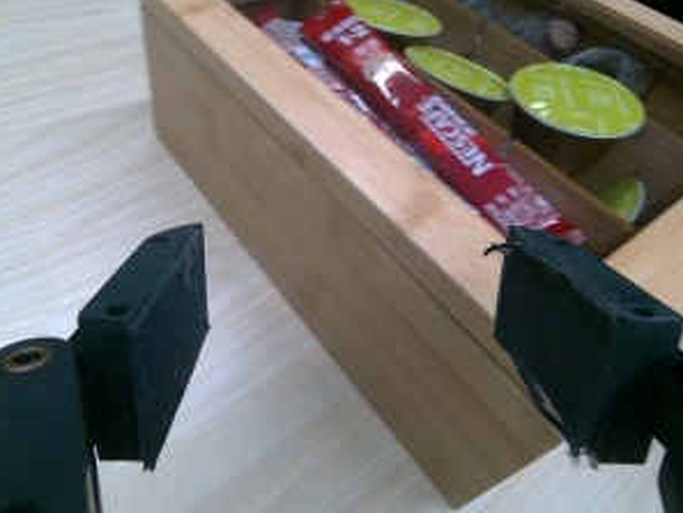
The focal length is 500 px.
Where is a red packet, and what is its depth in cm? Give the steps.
Pixel: (398, 93)
Opposite edges: (421, 154), (458, 116)
Apparent size = sqrt((458 - 421)^2 + (154 - 116)^2) = 53 px
Physical size ≈ 2.1 cm
Depth = focal length * physical size / apparent size = 500 * 2.1 / 53 = 19.8 cm
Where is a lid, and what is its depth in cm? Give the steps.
Pixel: (578, 102)
Opposite edges: (511, 79), (642, 122)
Apparent size = sqrt((642 - 511)^2 + (122 - 79)^2) = 138 px
Physical size ≈ 5.4 cm
Depth = focal length * physical size / apparent size = 500 * 5.4 / 138 = 19.6 cm
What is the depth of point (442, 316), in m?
0.135
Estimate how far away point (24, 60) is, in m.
0.307
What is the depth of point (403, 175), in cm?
14.9
